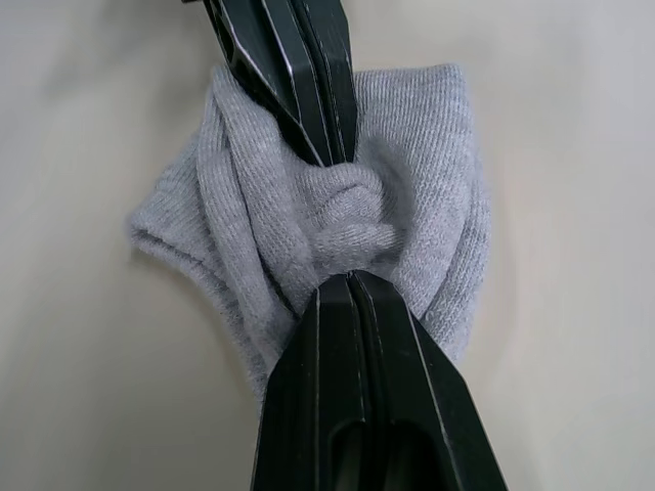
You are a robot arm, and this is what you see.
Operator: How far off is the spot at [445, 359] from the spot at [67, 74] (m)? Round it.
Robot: Somewhere around 0.16 metres.
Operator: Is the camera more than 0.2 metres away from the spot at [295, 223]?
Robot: no
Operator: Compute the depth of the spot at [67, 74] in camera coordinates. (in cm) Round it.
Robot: Somewhere near 14 centimetres.
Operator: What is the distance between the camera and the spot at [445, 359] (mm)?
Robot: It's roughly 66 millimetres from the lens.
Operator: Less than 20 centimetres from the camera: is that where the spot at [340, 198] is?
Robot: yes
